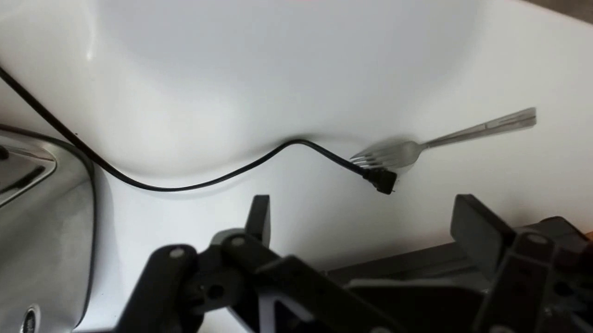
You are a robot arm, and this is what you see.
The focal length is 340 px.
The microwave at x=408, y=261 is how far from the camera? Approx. 402 mm
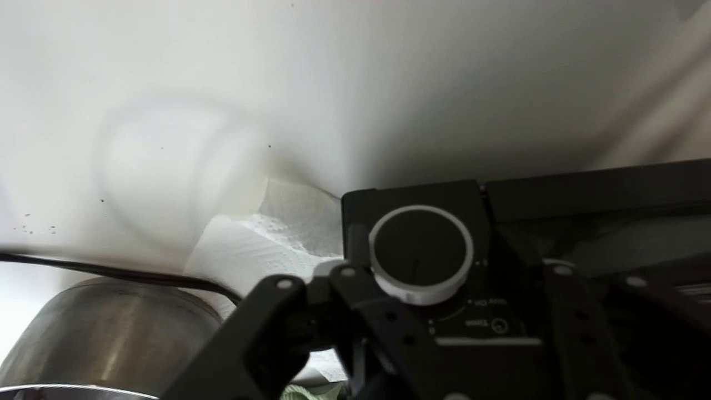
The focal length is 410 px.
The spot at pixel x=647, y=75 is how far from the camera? Approx. 192 mm
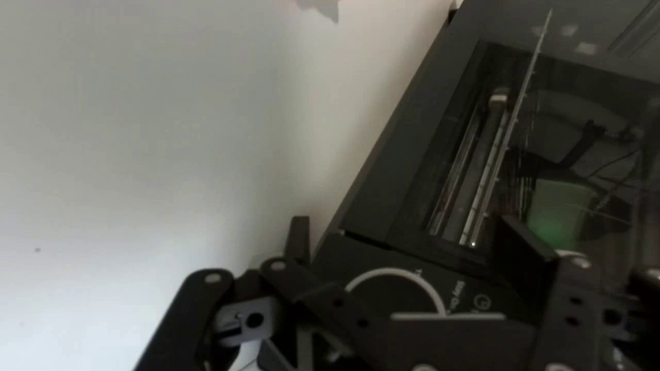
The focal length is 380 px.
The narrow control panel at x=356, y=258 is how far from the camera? Approx. 184 mm
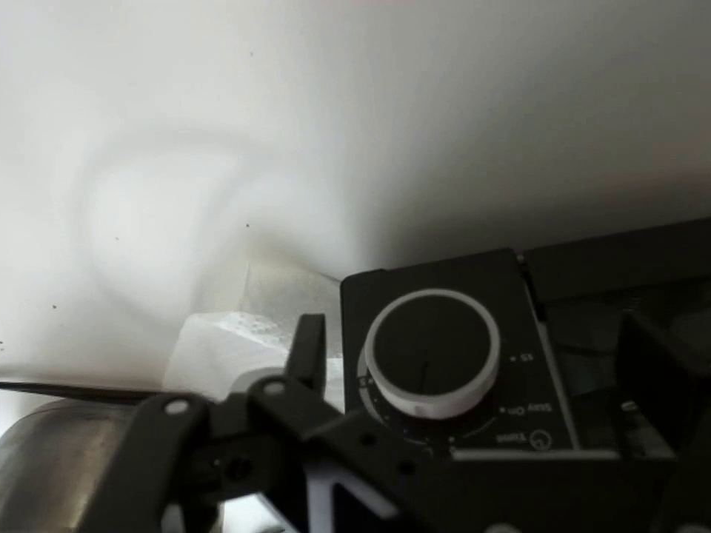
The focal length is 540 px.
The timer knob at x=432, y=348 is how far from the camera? Approx. 174 mm
